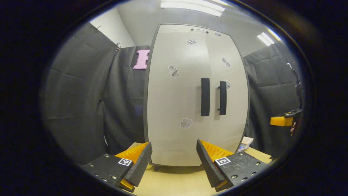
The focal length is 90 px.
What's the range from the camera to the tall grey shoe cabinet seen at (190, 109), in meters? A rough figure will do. The camera is 0.32m from the tall grey shoe cabinet seen at (190, 109).
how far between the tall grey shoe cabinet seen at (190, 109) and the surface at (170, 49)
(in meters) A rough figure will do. Roughly 0.32m in a straight line.
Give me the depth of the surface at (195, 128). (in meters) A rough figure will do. Depth: 0.31m.
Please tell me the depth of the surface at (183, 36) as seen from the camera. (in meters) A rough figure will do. It's roughly 0.36m from the lens.
